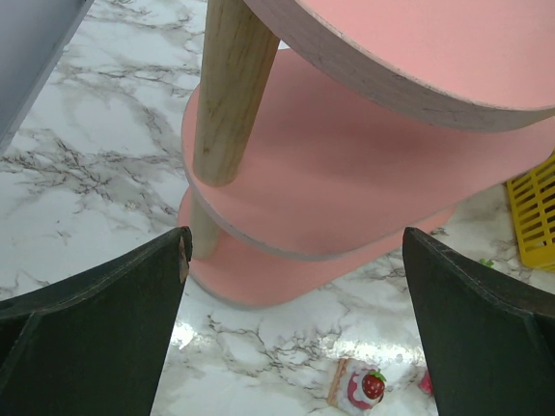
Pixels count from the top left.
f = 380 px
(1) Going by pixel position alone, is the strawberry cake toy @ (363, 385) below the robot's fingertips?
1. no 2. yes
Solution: 2
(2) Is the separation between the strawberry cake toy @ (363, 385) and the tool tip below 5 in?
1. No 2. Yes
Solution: 1
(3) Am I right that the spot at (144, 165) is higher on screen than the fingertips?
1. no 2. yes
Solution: 2
